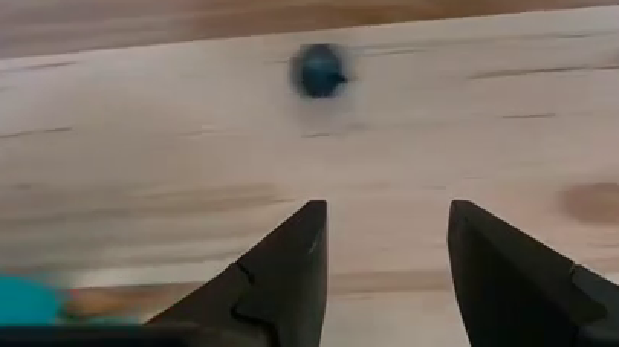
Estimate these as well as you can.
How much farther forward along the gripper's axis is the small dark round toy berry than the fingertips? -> 4.0 cm
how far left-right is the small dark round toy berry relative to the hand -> 1.9 cm to the left
